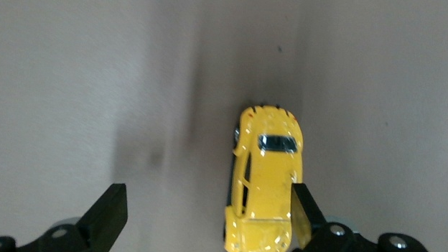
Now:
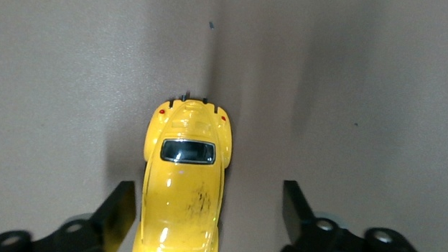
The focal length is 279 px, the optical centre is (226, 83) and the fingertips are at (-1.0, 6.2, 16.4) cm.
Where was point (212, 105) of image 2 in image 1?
[283, 110]
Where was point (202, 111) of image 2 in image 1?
[279, 114]
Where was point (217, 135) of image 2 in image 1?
[293, 131]
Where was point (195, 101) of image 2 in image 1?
[271, 107]
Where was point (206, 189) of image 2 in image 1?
[293, 170]
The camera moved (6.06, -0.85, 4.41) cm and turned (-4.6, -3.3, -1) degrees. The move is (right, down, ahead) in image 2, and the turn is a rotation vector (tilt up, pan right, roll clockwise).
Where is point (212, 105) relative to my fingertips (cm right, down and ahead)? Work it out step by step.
In image 1: (283, 110)
Lens distortion: small
With the camera's turn undone = (283, 110) rotated by (4.6, 3.3, 1) degrees = (299, 89)
Disparity in x = 299 - 212 = 87 px
Pixels from centre = 299 - 226 = 73 px
Depth = (focal length × move right - pixels from centre × move ahead) / disparity = (279 × 6.06 - 73 × 4.41) / 87 = (1690.74 - 321.93) / 87 = 1368.81 / 87 = 15.7 cm
Right of the camera = (x - centre x) × depth / focal length = (212 - 226) × 15.7 / 279 = -0.8 cm
Down from the camera = (y - centre y) × depth / focal length = (105 - 83) × 15.7 / 279 = 1.2 cm
From the fingertips = (right, down, depth) - fingertips = (-0.8, 1.2, 15.7) - (-1.0, 6.2, 16.4) = (0.2, -5.0, -0.7) cm
Between the fingers? no
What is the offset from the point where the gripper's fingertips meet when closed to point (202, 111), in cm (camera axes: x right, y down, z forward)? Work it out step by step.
In image 1: (279, 114)
Lens distortion: small
With the camera's turn undone = (279, 114) rotated by (4.6, 3.3, 1) degrees = (295, 93)
Disparity in x = 295 - 202 = 93 px
Pixels from centre = 295 - 226 = 69 px
Depth = (focal length × move right - pixels from centre × move ahead) / disparity = (279 × 6.06 - 69 × 4.41) / 93 = (1690.74 - 304.29) / 93 = 1386.45 / 93 = 14.9 cm
Right of the camera = (x - centre x) × depth / focal length = (202 - 226) × 14.9 / 279 = -1.3 cm
Down from the camera = (y - centre y) × depth / focal length = (111 - 83) × 14.9 / 279 = 1.5 cm
From the fingertips = (right, down, depth) - fingertips = (-1.3, 1.5, 14.9) - (-1.0, 6.2, 16.4) = (-0.3, -4.7, -1.5) cm
Between the fingers? no
